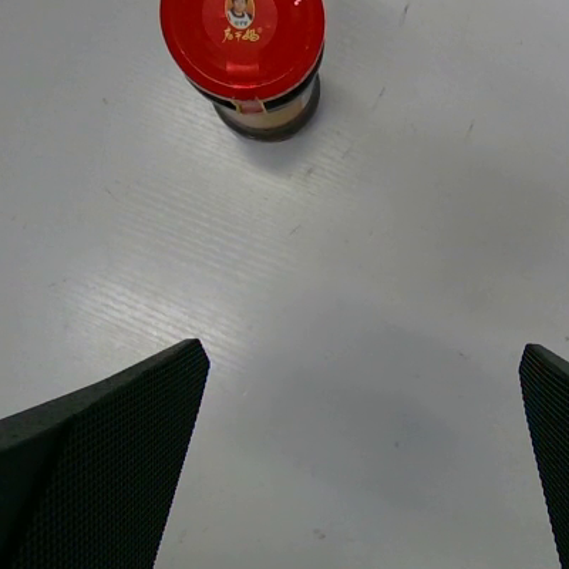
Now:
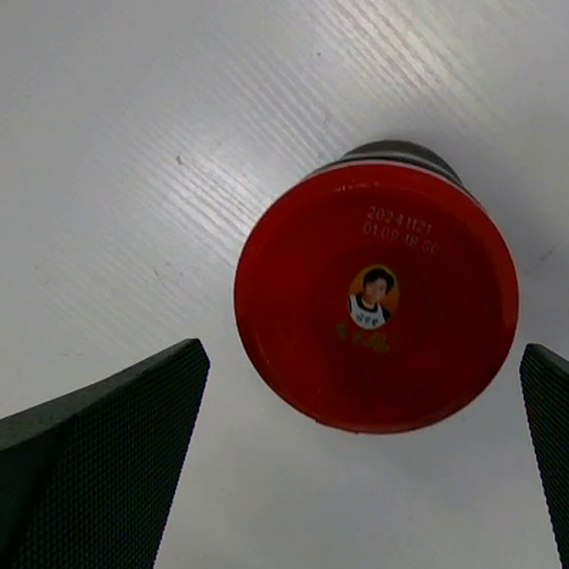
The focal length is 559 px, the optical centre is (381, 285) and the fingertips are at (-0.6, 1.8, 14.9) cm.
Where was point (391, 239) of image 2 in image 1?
out of view
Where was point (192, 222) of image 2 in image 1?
[126, 144]
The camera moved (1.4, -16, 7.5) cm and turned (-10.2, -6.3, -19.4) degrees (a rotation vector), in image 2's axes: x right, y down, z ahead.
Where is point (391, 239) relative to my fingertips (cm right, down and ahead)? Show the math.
Same point in image 1: out of view, so can't triangulate
Estimated depth ≈ 12.2 cm
Right of the camera = (x − centre x) × depth ÷ focal length = (391 − 381) × 12.2 ÷ 559 = 0.2 cm
Down from the camera = (y − centre y) × depth ÷ focal length = (239 − 285) × 12.2 ÷ 559 = -1.0 cm
From the fingertips = (right, down, depth) − fingertips = (0.2, -1.0, 12.2) − (-0.6, 1.8, 14.9) = (0.8, -2.8, -2.7) cm
Would closing now pinch that exact spot? no
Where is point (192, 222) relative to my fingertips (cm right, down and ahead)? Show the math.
Same point in image 1: (126, 144)
Lens distortion: small
Corrected for the turn = (126, 144) rotated by (10.2, 6.3, 19.4) degrees = (259, -30)
Disparity in y = -30 − 222 = -252 px
Pixels from centre = -30 − 285 = -315 px
Depth = (focal length × move down − pixels from centre × move ahead) ÷ disparity = (559 × (-16) − (-315) × 7.5) ÷ (-252) = (-8944 − (-2362.5)) ÷ (-252) = -6581.5 ÷ (-252) = 26.1 cm
Right of the camera = (x − centre x) × depth ÷ focal length = (192 − 381) × 26.1 ÷ 559 = -8.8 cm
Down from the camera = (y − centre y) × depth ÷ focal length = (222 − 285) × 26.1 ÷ 559 = -2.9 cm
From the fingertips = (right, down, depth) − fingertips = (-8.8, -2.9, 26.1) − (-0.6, 1.8, 14.9) = (-8.2, -4.7, 11.2) cm
Would closing now pinch that exact spot? no
